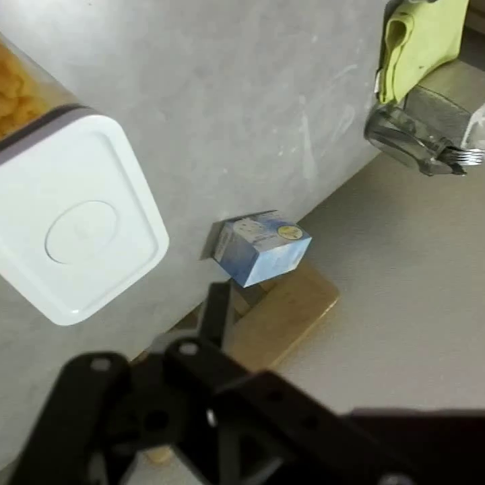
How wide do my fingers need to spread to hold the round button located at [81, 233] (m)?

Around 0.050 m across.

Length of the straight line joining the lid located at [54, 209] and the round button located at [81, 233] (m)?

Just about 0.029 m.

